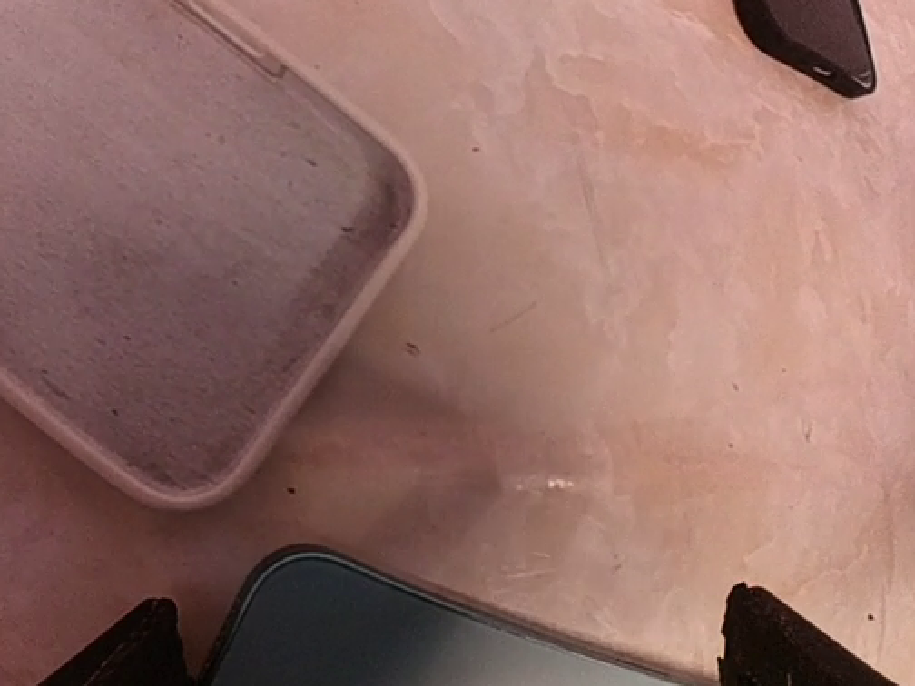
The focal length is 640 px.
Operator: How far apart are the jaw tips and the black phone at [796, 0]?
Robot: 21.9 cm
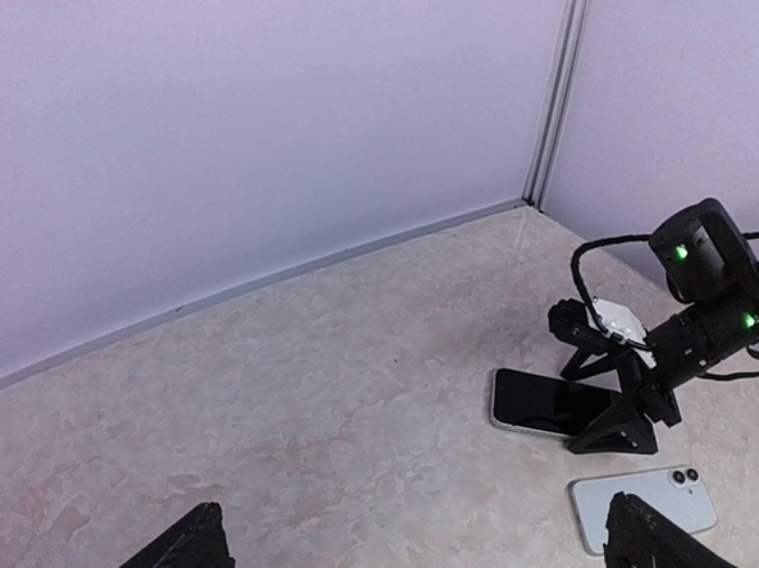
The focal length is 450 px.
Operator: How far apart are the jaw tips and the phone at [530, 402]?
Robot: 34.4 cm
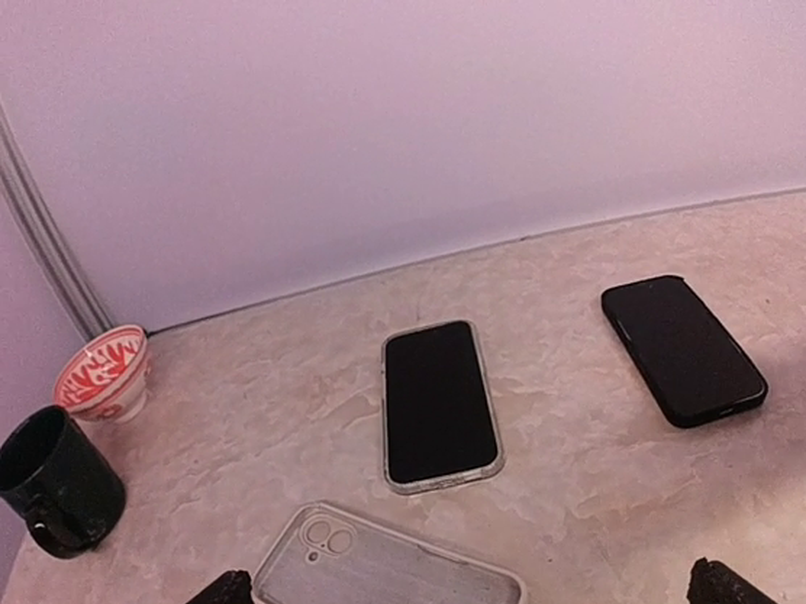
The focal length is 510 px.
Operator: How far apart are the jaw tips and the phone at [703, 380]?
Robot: 27.0 cm
